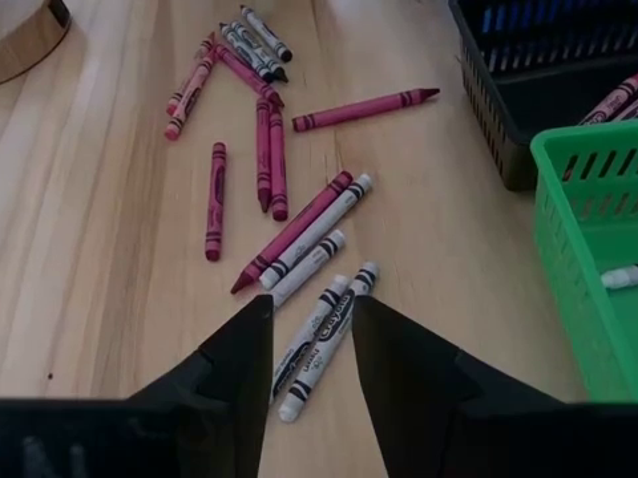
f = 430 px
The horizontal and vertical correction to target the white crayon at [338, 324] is 17 mm right and 47 mm down.
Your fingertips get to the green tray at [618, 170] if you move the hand 131 mm right, 23 mm up and 80 mm forward.
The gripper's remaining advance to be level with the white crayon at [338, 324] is 75 mm.
